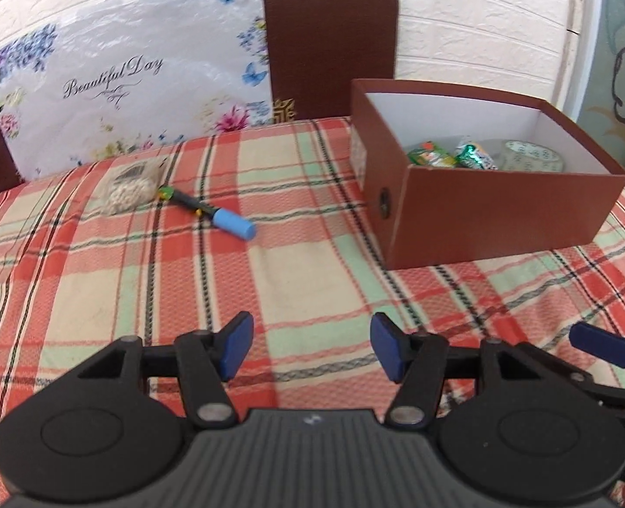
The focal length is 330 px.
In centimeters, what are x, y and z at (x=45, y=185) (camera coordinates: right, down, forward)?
(-42.1, -10.5, 37.7)

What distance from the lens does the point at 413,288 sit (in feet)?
0.820

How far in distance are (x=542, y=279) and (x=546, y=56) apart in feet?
1.964

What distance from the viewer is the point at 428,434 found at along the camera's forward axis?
0.183 feet

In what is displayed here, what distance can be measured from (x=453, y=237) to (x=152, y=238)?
0.269 metres

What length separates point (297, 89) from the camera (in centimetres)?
44.4

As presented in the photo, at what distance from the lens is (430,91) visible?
1.046ft

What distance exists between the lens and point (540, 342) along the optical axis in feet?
0.658

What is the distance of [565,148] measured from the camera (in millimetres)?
302

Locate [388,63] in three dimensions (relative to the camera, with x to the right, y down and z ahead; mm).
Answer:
(121, -299, 440)

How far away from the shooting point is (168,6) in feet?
1.015

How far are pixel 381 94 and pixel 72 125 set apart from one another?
17.76 inches

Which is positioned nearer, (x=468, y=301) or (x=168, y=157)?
(x=468, y=301)

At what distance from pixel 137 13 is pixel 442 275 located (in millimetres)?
487

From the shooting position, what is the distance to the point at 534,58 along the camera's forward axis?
1.583 feet

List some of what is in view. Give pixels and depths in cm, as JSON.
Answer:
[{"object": "flowered plastic sheet", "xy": [123, 80], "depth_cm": 35.9}, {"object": "brown box", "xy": [485, 220], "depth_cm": 22.9}, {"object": "blue handle", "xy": [218, 216], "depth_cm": 28.8}]

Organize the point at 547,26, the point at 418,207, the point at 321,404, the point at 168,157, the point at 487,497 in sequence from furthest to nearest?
the point at 547,26 → the point at 168,157 → the point at 418,207 → the point at 321,404 → the point at 487,497

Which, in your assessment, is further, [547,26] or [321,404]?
[547,26]
